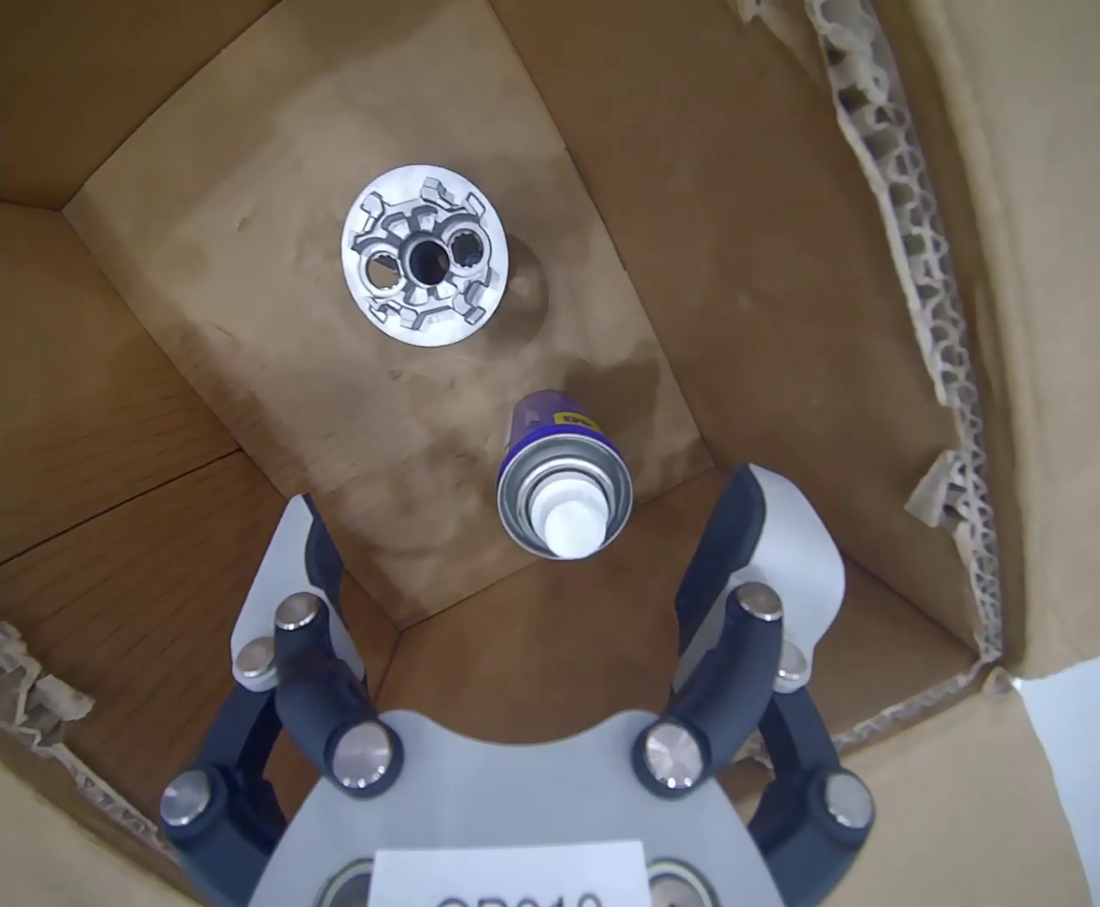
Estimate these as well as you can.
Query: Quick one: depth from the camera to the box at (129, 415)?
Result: I'd estimate 6.7 inches.
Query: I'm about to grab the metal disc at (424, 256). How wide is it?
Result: Maybe 2.3 inches.
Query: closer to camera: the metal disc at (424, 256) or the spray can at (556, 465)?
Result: Pretty sure it's the spray can.
